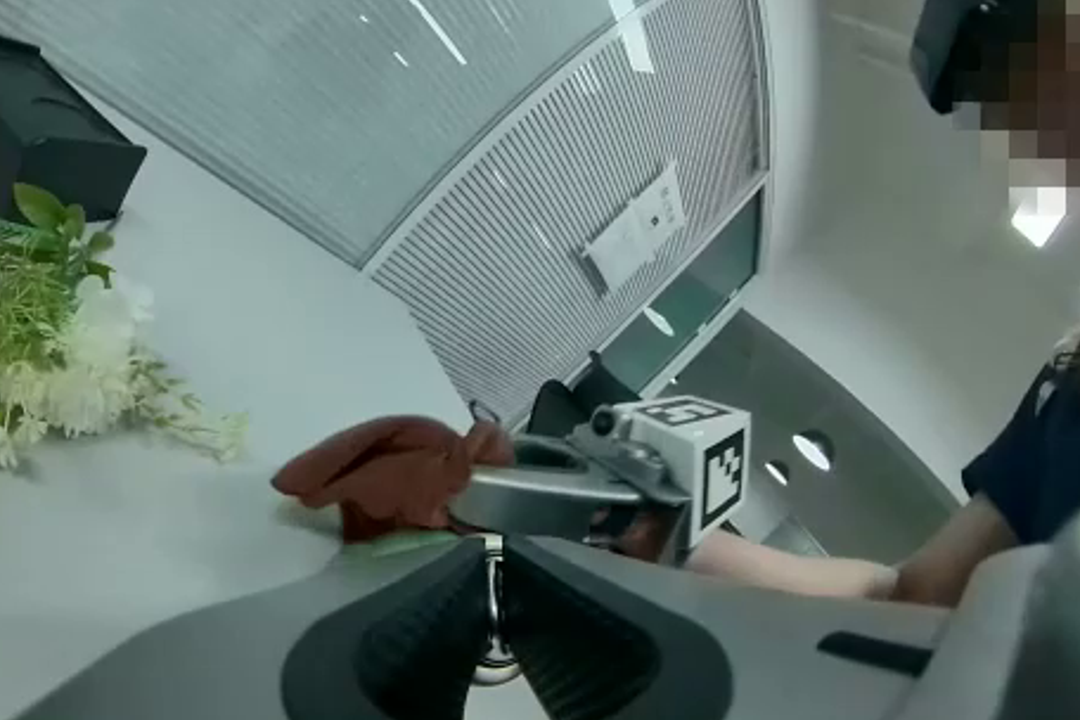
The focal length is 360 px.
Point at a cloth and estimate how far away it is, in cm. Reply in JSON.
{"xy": [370, 467], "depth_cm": 16.4}
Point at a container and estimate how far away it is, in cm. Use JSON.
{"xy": [531, 503], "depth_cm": 16.9}
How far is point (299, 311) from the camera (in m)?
0.444
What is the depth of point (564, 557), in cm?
8.7
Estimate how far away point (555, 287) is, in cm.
123.5
